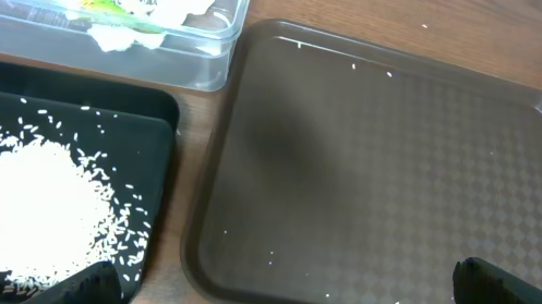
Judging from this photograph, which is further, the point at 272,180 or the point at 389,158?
the point at 389,158

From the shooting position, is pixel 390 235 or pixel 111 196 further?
pixel 390 235

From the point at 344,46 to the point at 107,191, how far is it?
29.2 cm

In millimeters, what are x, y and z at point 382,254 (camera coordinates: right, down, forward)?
(105, 96, 326)

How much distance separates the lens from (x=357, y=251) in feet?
1.066

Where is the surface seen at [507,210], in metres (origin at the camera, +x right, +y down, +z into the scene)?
(0.253, 0.063, 0.364)

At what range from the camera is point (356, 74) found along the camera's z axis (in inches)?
15.84

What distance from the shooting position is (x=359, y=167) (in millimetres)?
357

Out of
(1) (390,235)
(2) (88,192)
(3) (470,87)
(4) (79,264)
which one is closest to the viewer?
(4) (79,264)

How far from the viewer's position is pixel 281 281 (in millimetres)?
307

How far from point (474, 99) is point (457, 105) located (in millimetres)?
28

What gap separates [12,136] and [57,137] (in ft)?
0.118

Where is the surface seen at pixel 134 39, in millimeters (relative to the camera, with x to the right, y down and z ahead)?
(-113, -94, 300)

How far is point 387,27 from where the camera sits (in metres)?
0.437

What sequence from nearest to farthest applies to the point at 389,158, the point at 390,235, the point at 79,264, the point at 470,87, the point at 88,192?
the point at 79,264
the point at 88,192
the point at 390,235
the point at 389,158
the point at 470,87

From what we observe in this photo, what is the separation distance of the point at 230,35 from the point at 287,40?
5.35 inches

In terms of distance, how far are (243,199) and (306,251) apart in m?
0.074

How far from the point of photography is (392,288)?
0.316m

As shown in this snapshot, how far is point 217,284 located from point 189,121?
0.513 ft

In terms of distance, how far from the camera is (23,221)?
29.7cm

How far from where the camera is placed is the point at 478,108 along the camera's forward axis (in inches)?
16.13

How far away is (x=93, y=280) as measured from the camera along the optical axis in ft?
0.280
